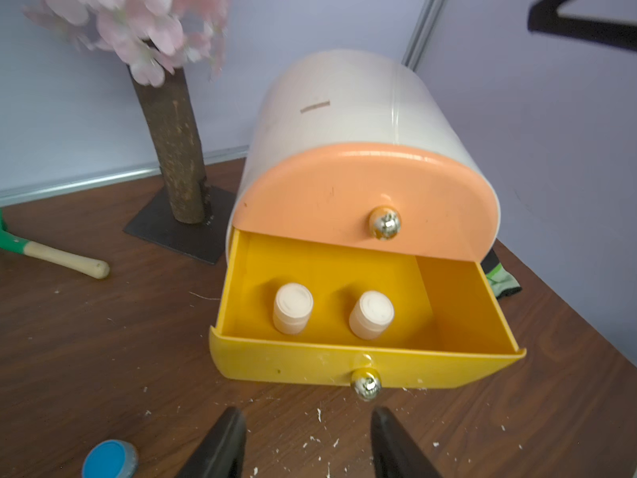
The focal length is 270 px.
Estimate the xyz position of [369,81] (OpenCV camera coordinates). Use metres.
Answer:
(0.041, -0.119, 0.228)

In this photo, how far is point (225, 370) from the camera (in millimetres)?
198

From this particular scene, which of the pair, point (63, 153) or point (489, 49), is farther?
point (489, 49)

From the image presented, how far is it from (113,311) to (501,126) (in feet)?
2.396

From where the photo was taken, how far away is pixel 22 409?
0.785ft

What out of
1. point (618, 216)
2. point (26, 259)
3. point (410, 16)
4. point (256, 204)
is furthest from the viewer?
point (410, 16)

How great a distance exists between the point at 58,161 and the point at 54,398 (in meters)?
0.341

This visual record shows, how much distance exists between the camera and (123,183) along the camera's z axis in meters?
0.437

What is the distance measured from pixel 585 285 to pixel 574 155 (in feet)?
0.722

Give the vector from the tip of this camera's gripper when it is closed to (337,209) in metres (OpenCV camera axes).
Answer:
(0.018, -0.075, 0.107)

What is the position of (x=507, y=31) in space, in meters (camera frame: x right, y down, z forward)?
(0.337, -0.347, 0.523)

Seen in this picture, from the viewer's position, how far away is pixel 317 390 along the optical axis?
0.313 metres

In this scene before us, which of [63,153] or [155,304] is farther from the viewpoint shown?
[63,153]

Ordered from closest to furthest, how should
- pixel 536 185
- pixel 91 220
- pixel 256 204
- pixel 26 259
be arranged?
pixel 256 204 → pixel 26 259 → pixel 91 220 → pixel 536 185

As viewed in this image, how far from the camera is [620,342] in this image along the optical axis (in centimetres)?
49.4

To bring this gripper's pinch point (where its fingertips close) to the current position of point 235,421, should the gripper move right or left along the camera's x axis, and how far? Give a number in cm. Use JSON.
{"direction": "left", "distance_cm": 2.1}

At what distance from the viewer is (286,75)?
0.273 m

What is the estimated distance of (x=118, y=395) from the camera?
10.40 inches

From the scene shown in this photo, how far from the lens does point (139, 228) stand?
0.387 metres

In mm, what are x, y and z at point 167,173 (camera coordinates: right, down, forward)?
(-197, -78, 342)

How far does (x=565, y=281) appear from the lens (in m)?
0.540

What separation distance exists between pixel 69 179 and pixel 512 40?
2.607 ft

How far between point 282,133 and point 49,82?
383mm

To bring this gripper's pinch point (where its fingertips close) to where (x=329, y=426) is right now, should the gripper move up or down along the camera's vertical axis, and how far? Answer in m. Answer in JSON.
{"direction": "down", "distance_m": 0.143}

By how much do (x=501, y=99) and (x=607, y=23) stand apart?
0.429 m

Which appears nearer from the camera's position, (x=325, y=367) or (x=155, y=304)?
(x=325, y=367)

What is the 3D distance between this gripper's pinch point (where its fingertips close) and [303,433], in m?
0.241
